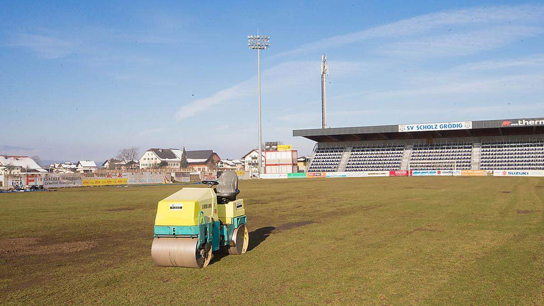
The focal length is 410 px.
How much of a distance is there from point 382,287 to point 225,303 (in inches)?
104

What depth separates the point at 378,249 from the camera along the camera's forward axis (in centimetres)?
995

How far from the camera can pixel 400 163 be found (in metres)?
76.8

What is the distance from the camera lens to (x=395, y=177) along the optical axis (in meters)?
61.8

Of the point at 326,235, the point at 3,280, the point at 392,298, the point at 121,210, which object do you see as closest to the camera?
the point at 392,298

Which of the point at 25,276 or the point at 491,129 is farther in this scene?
the point at 491,129

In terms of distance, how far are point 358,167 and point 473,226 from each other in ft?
219

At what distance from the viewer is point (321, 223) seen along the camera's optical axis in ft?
48.2

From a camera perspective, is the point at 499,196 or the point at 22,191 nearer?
the point at 499,196

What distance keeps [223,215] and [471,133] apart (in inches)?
3031

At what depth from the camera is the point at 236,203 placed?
946cm

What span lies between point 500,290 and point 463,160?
2856 inches

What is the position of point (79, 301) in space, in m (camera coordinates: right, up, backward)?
(-3.01, -2.32, -6.34)

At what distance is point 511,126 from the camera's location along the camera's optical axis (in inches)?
2648

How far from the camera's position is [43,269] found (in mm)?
8492

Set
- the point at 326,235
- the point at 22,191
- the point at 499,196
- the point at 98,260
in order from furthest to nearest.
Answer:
the point at 22,191 → the point at 499,196 → the point at 326,235 → the point at 98,260

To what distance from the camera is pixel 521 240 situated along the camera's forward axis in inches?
430

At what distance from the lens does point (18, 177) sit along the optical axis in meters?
45.1

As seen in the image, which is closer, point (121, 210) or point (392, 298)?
point (392, 298)

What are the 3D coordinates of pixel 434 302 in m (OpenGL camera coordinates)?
(2.44, -2.24, -6.09)

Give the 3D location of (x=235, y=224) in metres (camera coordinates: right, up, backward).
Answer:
(-0.84, -1.64, -9.30)

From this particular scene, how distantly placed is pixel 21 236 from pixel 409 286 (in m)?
11.7

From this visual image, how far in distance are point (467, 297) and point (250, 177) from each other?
73.4 meters
